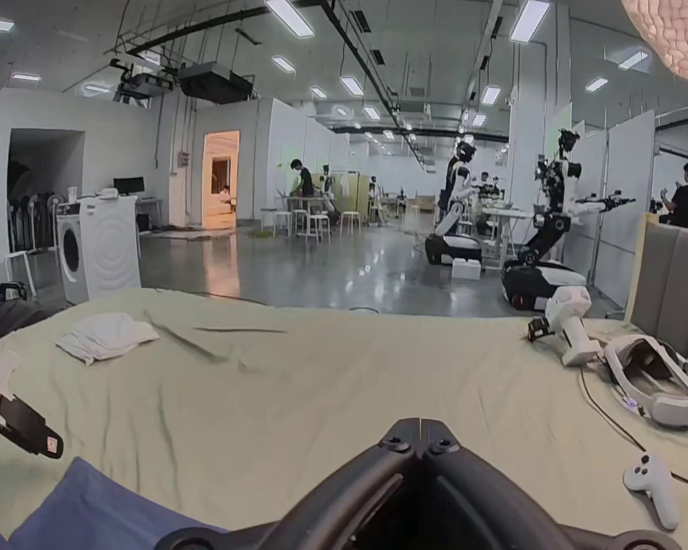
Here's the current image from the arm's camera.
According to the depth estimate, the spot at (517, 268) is 229 cm from the camera.
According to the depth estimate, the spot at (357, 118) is 709 cm from the camera.
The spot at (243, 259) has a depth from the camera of 412 cm.
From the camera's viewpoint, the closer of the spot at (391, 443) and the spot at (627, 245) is the spot at (391, 443).
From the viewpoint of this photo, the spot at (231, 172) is 710 cm away.
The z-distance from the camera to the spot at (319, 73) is 671 cm.
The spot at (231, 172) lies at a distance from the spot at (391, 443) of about 785 cm.
